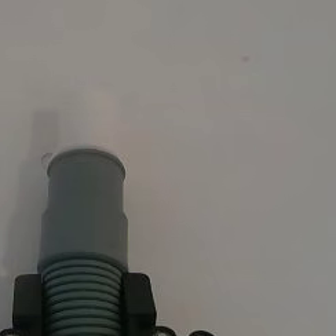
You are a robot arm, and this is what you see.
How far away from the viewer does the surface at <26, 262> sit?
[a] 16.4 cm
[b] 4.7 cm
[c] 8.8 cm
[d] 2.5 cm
a

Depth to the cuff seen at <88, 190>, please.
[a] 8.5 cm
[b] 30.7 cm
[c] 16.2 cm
c

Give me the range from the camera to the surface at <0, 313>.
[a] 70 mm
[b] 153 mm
b

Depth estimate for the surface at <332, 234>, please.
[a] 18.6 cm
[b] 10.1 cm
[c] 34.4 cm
a

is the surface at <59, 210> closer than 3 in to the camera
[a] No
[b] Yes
a

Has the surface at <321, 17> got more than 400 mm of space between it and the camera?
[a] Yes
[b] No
b

